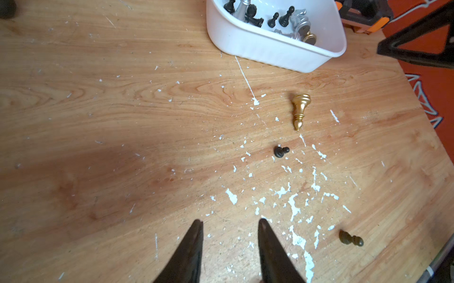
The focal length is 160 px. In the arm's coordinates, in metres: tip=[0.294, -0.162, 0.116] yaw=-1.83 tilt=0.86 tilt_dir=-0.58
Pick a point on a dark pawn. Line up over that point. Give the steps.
Dark pawn: at (284, 19)
Spot straight below the gripper: (199, 211)
Gap right in the image ~ 0.145 m
Gap up in the image ~ 0.329 m
Image right, in the arm's axes = (cos(yaw), sin(yaw)) = (cos(-1.83), sin(-1.83)) = (-0.256, -0.967)
Image up, in the arm's axes = (-sin(yaw), cos(yaw)) = (0.967, -0.256)
Move = gap right * image right + gap up * image up = 0.145 * (-0.256, -0.967) + 0.329 * (0.967, -0.256) = (0.281, -0.224) m
New position = tip + move = (0.294, -0.162) + (0.281, -0.224) = (0.575, -0.386) m
Length of the move = sqrt(0.281**2 + (-0.224)**2) = 0.359 m
Already lined up (within 0.02 m)? 0.359 >= 0.02, so no
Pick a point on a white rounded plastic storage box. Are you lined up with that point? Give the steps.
White rounded plastic storage box: at (248, 41)
Spot straight below the gripper: (199, 211)
Gap right in the image ~ 0.048 m
Gap up in the image ~ 0.211 m
Image right, in the arm's axes = (cos(yaw), sin(yaw)) = (cos(-1.83), sin(-1.83)) = (-0.256, -0.967)
Image up, in the arm's axes = (-sin(yaw), cos(yaw)) = (0.967, -0.256)
Move = gap right * image right + gap up * image up = 0.048 * (-0.256, -0.967) + 0.211 * (0.967, -0.256) = (0.192, -0.100) m
New position = tip + move = (0.294, -0.162) + (0.192, -0.100) = (0.486, -0.262) m
Length of the move = sqrt(0.192**2 + (-0.100)**2) = 0.216 m
Lined up (within 0.02 m)? 0.216 >= 0.02, so no
